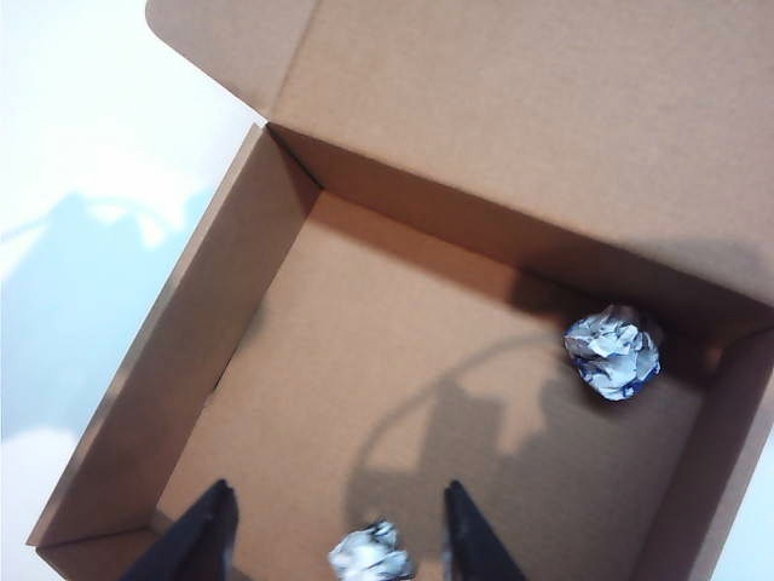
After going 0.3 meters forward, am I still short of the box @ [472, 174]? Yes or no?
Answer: No.
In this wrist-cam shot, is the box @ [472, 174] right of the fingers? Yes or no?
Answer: Yes.
